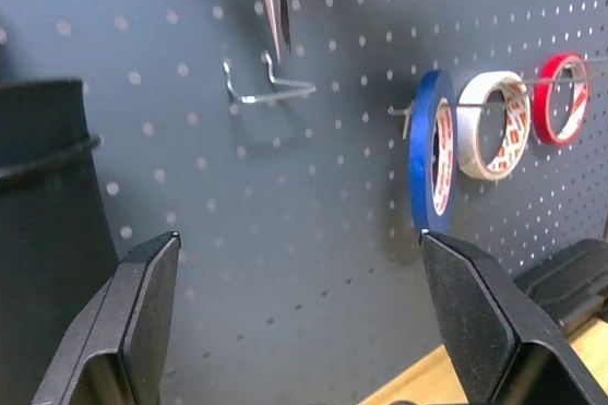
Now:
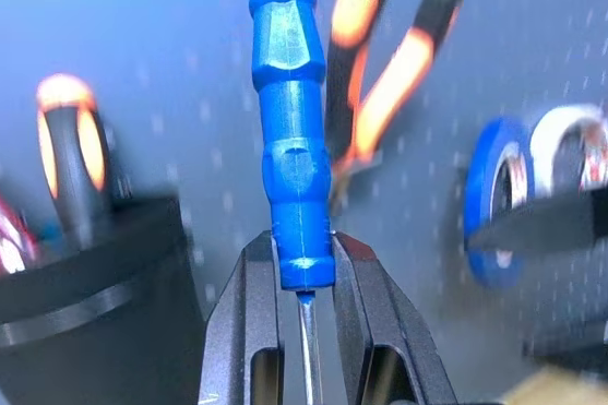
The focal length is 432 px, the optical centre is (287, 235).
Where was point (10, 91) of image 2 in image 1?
out of view
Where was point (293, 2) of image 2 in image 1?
out of view
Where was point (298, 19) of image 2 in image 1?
out of view
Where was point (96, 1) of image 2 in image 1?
out of view
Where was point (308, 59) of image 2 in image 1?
out of view
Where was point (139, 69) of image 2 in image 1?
out of view
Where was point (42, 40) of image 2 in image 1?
out of view
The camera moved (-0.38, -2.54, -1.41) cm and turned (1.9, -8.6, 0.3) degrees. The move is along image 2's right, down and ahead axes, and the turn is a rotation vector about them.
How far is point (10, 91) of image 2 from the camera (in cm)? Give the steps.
Match in image 1: out of view, so can't triangulate
Depth: about 18.0 cm
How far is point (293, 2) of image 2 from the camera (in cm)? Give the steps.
Match in image 1: out of view, so can't triangulate
Depth: about 12.8 cm
